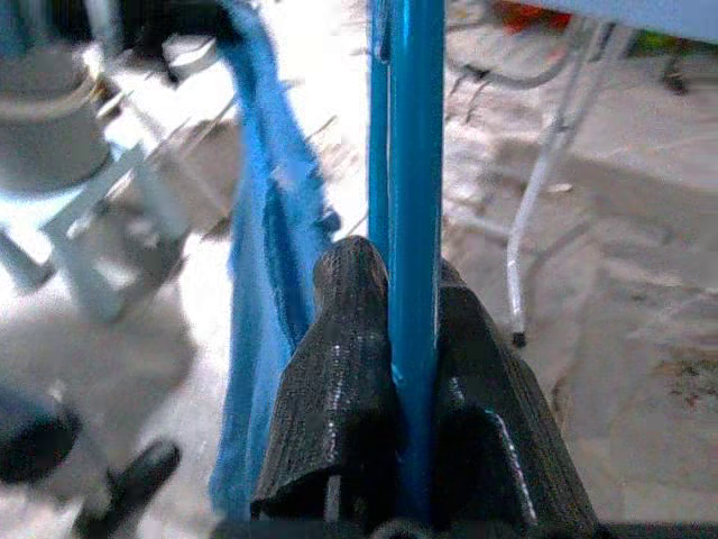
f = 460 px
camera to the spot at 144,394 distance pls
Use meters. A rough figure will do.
0.92 meters
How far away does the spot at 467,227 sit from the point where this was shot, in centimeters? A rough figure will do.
122 centimeters
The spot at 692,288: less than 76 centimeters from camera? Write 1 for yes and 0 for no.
0
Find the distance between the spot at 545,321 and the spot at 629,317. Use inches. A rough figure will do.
8 inches
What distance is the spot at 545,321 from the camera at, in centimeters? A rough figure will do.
103 centimeters
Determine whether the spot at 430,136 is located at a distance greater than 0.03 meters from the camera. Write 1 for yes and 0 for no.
1
